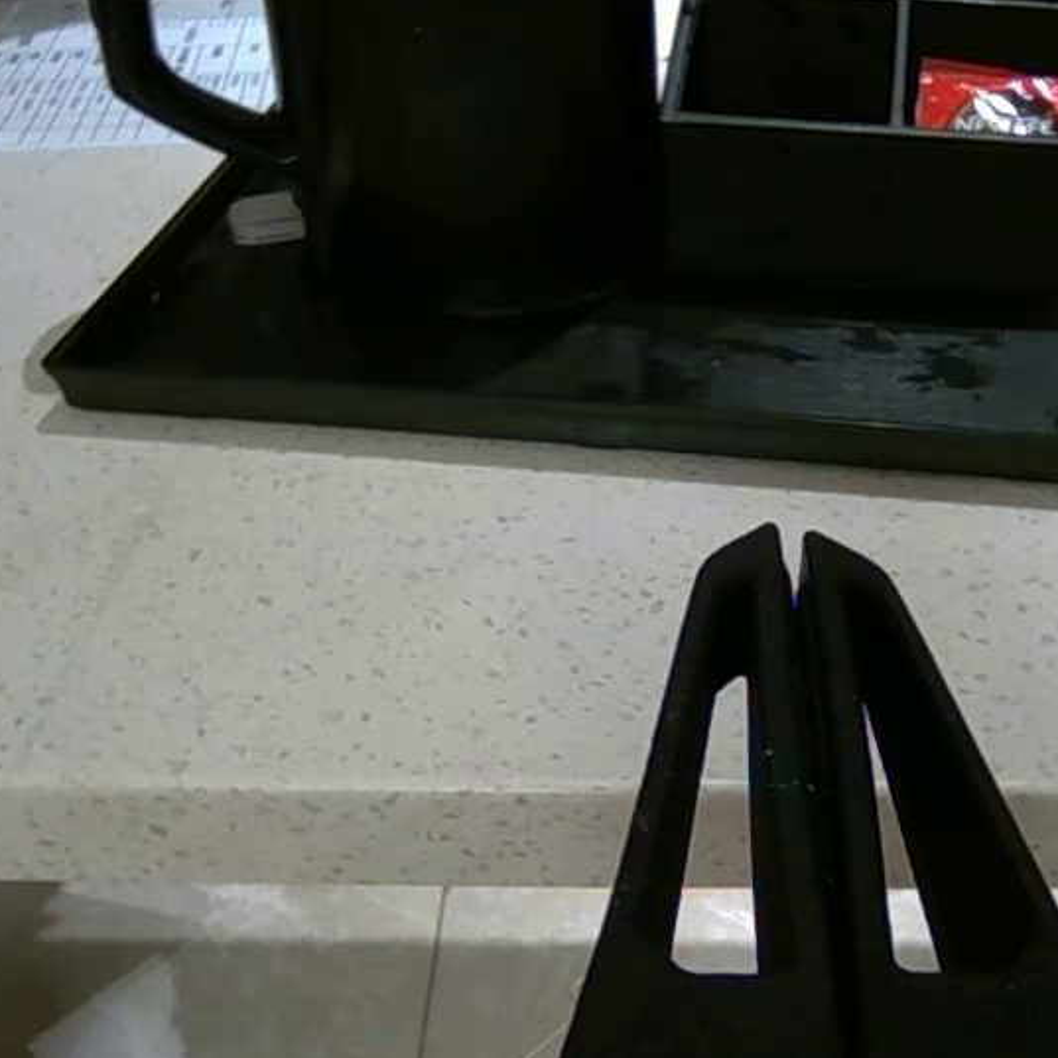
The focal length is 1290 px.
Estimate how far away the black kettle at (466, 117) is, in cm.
44.0
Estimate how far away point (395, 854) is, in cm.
32.1
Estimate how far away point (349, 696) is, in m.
0.332
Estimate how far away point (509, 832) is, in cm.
31.6
